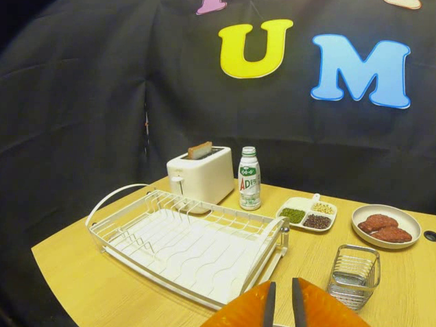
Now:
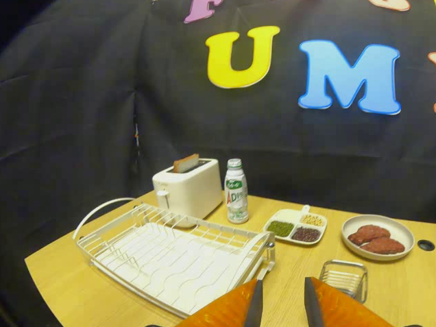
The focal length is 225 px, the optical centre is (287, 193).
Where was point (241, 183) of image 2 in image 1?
[255, 170]
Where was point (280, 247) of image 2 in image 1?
[292, 233]
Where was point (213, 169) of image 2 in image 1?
[226, 157]
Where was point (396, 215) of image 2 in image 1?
[403, 206]
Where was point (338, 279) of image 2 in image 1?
[351, 264]
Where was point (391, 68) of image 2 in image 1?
[401, 64]
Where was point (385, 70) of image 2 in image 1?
[396, 65]
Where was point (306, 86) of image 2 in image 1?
[319, 79]
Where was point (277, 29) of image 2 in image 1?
[290, 23]
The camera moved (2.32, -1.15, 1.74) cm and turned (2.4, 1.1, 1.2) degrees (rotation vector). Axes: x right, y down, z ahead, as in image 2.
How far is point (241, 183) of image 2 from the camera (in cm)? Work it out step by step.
In image 1: (255, 170)
Lens distortion: small
Corrected for the turn = (255, 170) rotated by (-2.4, -1.1, -1.2) degrees = (250, 180)
Parallax in x = 250 − 241 = 9 px, too small to triangulate
Depth by eye ≈ 58.9 cm
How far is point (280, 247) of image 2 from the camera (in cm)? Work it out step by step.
In image 1: (292, 233)
Lens distortion: too large to triangulate
Depth by eye ≈ 53.1 cm
